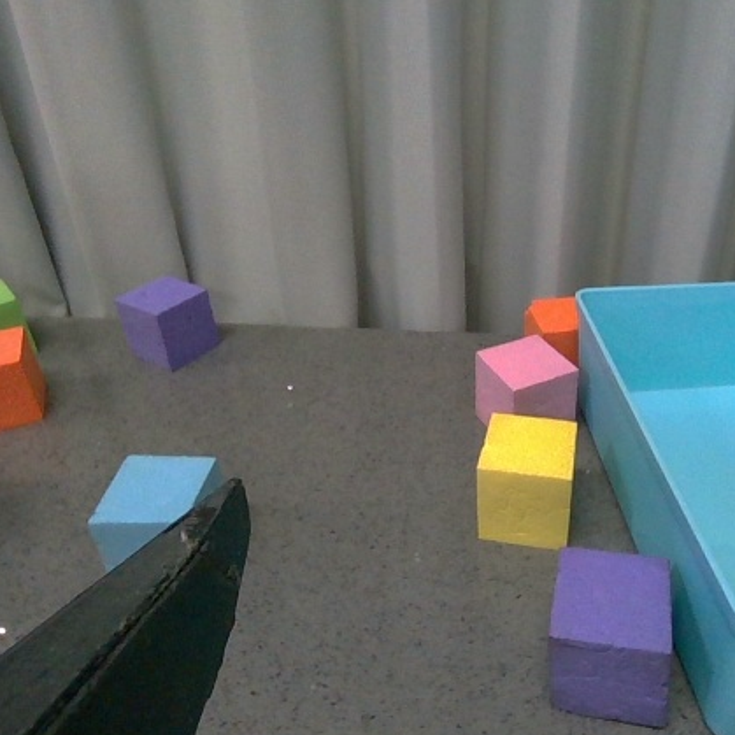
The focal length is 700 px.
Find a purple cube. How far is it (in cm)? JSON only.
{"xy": [609, 623], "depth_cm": 34.2}
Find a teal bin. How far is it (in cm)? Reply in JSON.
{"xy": [734, 395], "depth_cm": 60.8}
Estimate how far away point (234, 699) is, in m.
0.372
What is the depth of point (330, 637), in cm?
40.4
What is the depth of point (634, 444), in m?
0.435
